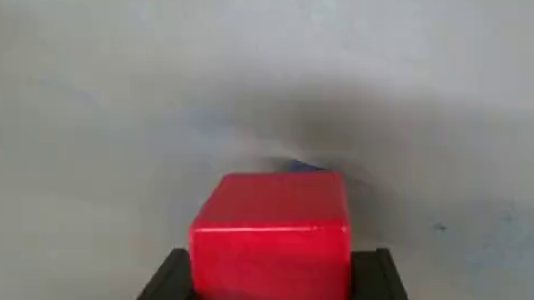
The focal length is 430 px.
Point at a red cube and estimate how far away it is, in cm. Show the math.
Position in the image: (269, 236)
Edge pixels: (192, 265), (349, 265)
Size in the image = 349 - 192 = 157 px
True size ≈ 4.3 cm
Distance = focal length * true size / size in the image = 430 * 4.3 / 157 = 11.8 cm
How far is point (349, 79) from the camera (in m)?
0.245
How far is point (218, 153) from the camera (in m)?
0.255
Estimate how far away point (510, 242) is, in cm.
25.2
